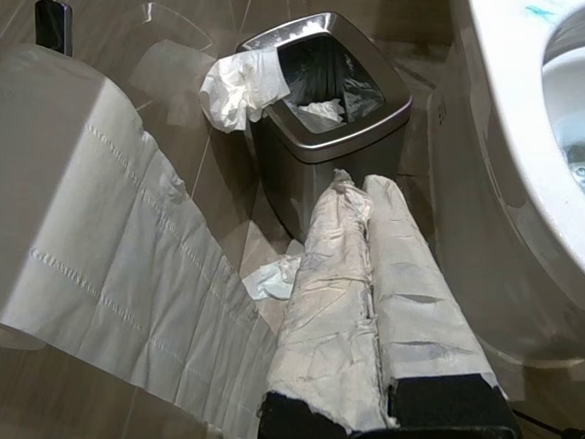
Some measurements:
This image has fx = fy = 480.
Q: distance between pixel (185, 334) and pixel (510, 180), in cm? Around 30.7 cm.
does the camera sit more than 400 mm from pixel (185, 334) No.
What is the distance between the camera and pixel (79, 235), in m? Around 0.178 m.
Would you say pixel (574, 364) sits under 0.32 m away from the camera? No.
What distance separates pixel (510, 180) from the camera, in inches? Around 16.5 in.
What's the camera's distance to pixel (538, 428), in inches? Around 26.7 in.
